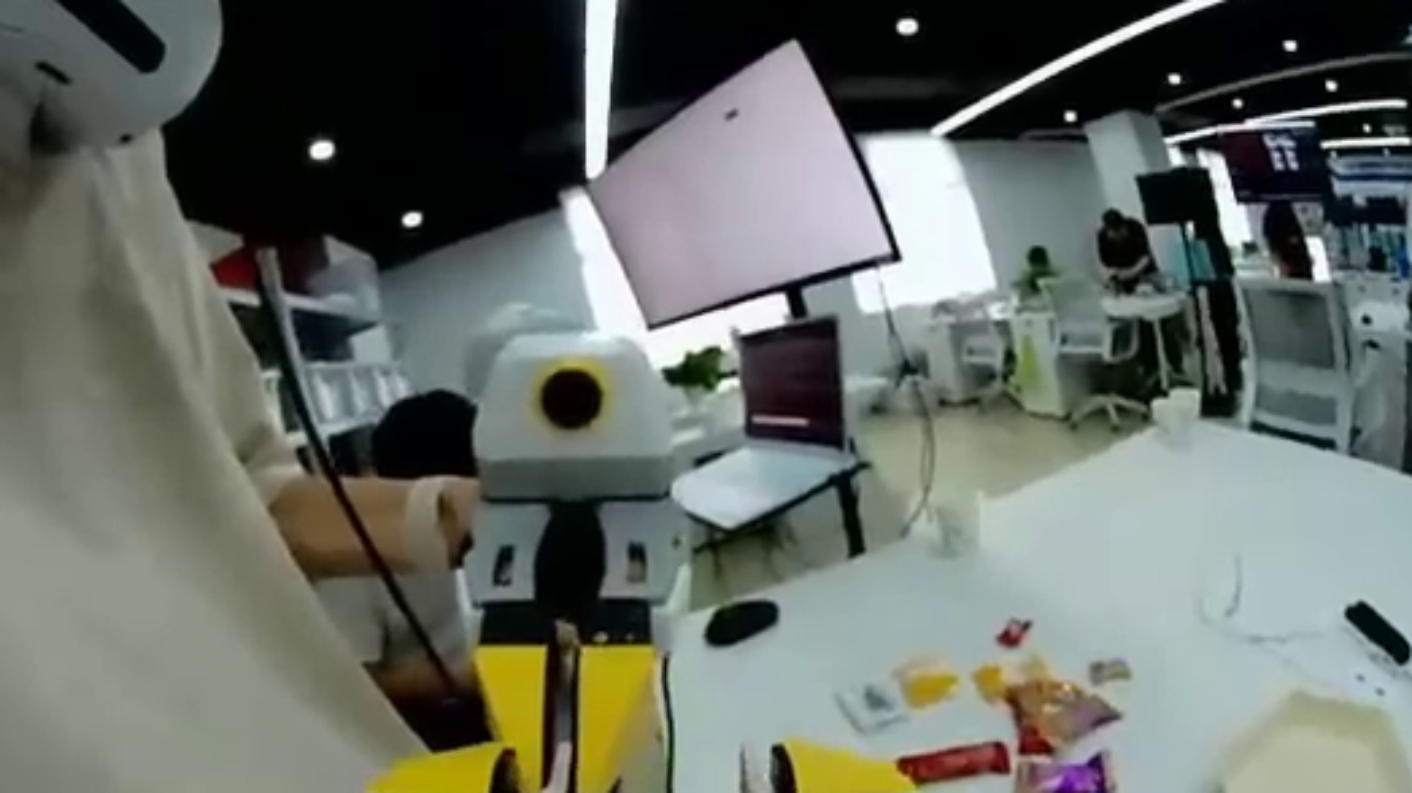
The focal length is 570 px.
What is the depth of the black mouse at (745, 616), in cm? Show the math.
Actual span ≈ 10.0 cm
Endpoints: (705, 637), (773, 603)
Span in pixels = √((773 - 705)² + (637 - 603)²) = 76 px
Distance from the camera = focal length × actual span / span in pixels = 570 × 10.0 / 76 = 75.0 cm
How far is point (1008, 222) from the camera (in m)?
4.443
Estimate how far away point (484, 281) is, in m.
4.546
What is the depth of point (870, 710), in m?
0.475
